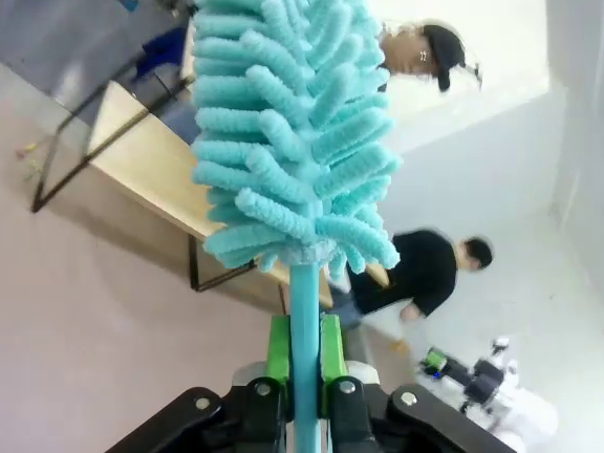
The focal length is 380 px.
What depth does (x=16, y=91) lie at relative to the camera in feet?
1.948

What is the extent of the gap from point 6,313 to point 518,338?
371.7cm

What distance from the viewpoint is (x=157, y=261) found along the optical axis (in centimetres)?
84.1

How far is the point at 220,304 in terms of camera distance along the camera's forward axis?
3.322ft

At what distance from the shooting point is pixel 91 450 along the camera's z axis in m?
0.437

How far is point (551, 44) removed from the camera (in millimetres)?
2187

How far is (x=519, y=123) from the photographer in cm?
271.2

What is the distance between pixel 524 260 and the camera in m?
3.378

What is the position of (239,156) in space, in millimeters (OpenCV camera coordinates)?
(-20, -23, 122)

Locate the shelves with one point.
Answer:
(146, 166)

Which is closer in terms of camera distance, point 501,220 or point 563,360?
point 563,360

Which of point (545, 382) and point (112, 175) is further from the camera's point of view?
point (545, 382)

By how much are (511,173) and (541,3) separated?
1.634 metres

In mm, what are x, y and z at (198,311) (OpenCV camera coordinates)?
(-255, 211, 901)

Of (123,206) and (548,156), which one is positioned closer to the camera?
(123,206)

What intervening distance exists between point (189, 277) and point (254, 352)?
305 millimetres

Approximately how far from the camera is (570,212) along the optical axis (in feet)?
10.062

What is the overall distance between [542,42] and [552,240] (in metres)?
2.048
